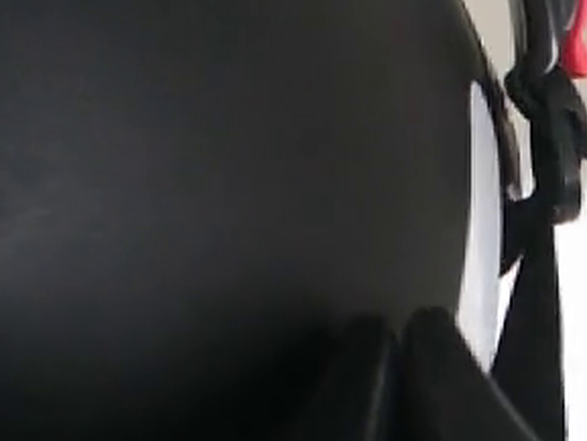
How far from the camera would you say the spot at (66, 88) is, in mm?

I'd estimate 98 mm.

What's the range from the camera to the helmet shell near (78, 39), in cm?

It's about 10.0 cm away.

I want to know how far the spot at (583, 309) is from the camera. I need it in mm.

The depth is 345 mm.

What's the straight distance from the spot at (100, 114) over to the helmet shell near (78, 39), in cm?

About 0.8 cm, straight-line.

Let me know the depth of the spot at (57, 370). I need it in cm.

9.7 cm or so.

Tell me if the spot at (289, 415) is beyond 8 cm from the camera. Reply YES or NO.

YES

